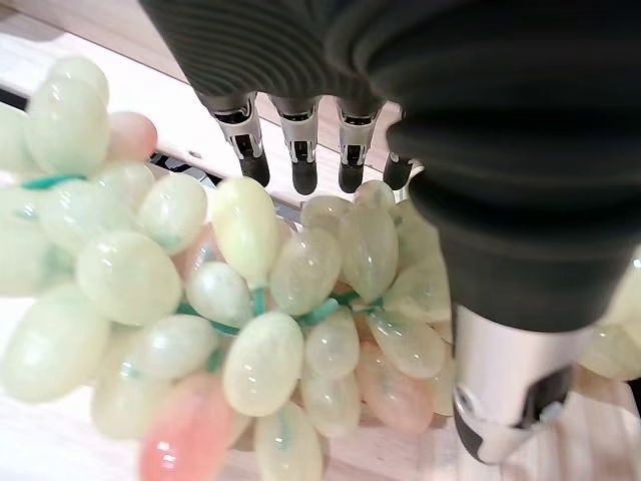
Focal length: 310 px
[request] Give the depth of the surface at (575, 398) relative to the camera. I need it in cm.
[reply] 8.3 centimeters.
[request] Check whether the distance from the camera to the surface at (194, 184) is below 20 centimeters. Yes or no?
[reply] Yes.
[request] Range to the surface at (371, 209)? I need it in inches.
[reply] 4.3 inches.
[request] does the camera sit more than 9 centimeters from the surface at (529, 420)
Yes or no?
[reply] No.
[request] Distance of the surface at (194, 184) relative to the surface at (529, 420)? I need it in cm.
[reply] 11.9 centimeters.
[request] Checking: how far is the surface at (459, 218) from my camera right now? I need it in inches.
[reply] 2.1 inches.
